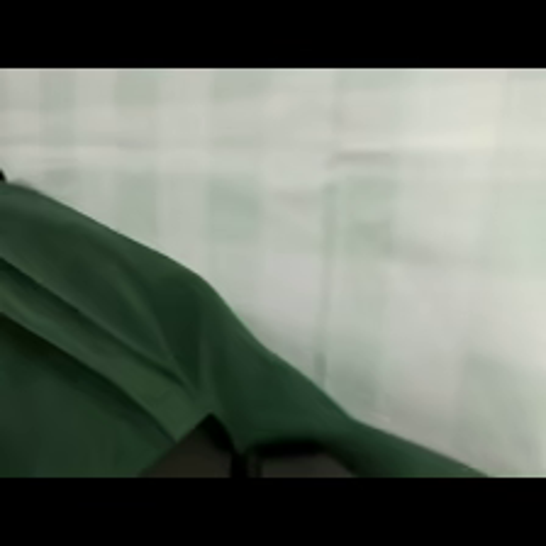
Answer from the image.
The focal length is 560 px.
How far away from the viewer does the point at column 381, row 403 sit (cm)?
29.6 centimetres, roughly.
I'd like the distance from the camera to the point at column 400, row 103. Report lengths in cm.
I'd say 26.3 centimetres.
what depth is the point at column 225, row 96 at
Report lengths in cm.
The depth is 31.8 centimetres.
